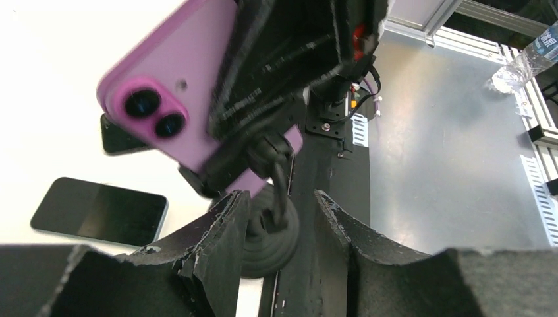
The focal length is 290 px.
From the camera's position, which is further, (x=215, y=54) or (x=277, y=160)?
(x=277, y=160)

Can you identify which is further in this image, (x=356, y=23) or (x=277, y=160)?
(x=277, y=160)

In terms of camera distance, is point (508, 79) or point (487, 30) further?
point (487, 30)

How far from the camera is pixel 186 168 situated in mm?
158

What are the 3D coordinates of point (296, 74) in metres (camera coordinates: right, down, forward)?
(0.009, -0.044, 0.152)

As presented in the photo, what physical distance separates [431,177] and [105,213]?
51.2cm

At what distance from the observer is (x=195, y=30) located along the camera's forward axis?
0.12 m

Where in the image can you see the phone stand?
[266,240]

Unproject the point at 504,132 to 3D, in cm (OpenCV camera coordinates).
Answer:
(47.9, -5.5, 59.5)

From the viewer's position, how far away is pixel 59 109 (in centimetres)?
41.8

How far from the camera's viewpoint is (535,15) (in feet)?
6.64

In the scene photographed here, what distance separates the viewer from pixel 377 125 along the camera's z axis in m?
0.53

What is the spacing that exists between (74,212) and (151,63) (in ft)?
1.09

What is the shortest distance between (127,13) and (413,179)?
1.987 ft

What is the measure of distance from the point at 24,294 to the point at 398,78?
67.2 centimetres

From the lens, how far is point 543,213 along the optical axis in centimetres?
51.3

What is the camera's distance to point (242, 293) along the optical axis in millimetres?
355

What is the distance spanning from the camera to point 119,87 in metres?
0.11
